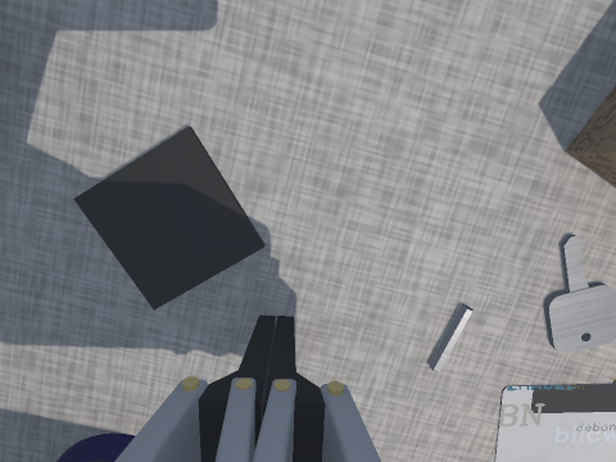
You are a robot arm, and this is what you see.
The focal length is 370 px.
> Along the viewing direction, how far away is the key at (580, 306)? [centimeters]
14.9 cm
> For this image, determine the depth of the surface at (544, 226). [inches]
5.7 in
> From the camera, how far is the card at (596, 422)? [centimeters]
16.4 cm
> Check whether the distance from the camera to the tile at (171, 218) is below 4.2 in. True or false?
false
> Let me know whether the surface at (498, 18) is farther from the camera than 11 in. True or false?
false
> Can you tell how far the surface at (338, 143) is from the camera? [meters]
0.138 m
